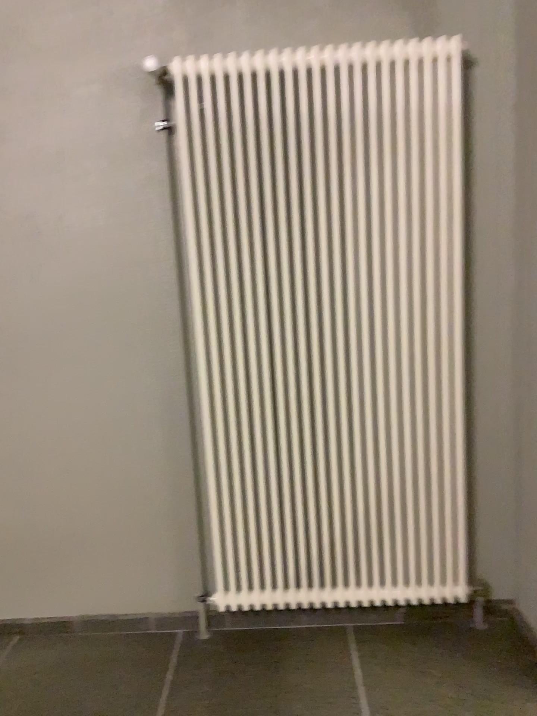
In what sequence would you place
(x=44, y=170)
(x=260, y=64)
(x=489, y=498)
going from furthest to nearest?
(x=489, y=498), (x=44, y=170), (x=260, y=64)

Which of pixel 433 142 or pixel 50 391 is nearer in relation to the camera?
pixel 433 142

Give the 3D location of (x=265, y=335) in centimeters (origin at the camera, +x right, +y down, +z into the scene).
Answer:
(-1, -5, 212)

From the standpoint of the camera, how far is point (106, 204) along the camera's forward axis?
217 centimetres

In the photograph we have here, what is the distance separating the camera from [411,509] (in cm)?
221

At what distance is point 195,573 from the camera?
2.39m

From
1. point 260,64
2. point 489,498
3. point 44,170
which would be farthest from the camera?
point 489,498

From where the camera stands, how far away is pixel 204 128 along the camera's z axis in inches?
78.7

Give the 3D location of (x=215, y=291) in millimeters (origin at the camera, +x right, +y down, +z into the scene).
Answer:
(-182, -208, 2086)

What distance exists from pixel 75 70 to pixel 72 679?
85.2 inches

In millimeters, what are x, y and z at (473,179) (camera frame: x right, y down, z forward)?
(737, -614, 2131)

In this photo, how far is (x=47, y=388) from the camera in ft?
7.51

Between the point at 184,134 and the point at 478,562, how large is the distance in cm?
198

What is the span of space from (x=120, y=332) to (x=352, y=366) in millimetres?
877

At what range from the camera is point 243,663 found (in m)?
2.15

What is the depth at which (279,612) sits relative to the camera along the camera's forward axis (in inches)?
94.1

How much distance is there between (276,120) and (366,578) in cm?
169

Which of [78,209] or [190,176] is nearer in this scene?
[190,176]

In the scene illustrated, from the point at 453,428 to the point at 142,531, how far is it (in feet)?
4.16

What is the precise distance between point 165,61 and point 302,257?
0.82m

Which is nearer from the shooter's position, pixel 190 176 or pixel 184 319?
pixel 190 176

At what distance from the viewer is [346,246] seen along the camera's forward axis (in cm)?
206

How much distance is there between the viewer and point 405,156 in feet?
6.60
